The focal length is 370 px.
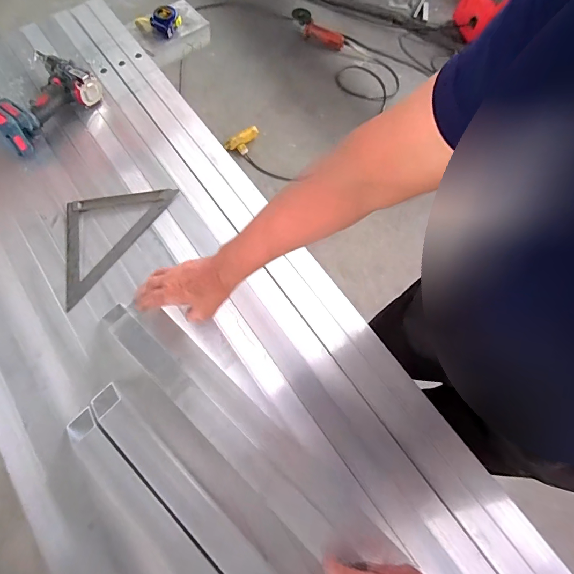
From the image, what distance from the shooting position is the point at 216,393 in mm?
531

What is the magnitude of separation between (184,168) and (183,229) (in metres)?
0.136

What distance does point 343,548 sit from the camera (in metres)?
0.487

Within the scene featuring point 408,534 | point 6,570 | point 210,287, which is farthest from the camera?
point 6,570

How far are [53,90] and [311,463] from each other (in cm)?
81.6

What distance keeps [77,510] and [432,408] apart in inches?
21.43

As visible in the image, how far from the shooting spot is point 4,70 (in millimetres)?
720

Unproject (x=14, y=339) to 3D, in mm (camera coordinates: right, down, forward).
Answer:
(-437, 84, 551)

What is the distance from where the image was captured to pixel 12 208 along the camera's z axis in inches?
24.62

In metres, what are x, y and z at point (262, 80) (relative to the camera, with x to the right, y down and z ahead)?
(-0.114, -0.929, 1.617)

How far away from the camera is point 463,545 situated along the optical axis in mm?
542

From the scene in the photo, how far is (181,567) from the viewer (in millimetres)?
460

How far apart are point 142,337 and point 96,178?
1.104 ft

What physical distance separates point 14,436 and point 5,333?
0.516ft

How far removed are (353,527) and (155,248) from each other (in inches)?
20.24

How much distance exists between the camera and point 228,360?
0.583 m

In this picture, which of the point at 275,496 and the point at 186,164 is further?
the point at 186,164

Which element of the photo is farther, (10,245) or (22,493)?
(10,245)

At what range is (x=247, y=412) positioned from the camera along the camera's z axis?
1.774ft

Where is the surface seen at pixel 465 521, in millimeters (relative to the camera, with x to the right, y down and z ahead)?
(243, 323, 556)

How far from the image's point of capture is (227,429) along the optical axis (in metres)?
0.520

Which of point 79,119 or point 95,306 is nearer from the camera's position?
point 95,306

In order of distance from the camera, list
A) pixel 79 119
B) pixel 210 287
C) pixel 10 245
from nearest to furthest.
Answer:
pixel 210 287, pixel 10 245, pixel 79 119
